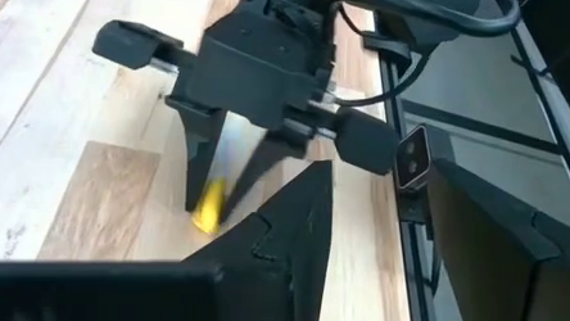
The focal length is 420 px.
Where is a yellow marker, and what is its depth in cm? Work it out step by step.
Pixel: (206, 217)
Opposite edges: (203, 231), (213, 180)
Apparent size = √((213 - 203)² + (231 - 180)²) = 52 px
True size ≈ 3.3 cm
Depth = focal length × true size / apparent size = 420 × 3.3 / 52 = 26.7 cm
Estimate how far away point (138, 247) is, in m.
0.25
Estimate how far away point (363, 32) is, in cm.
46.0
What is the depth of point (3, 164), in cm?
24.2
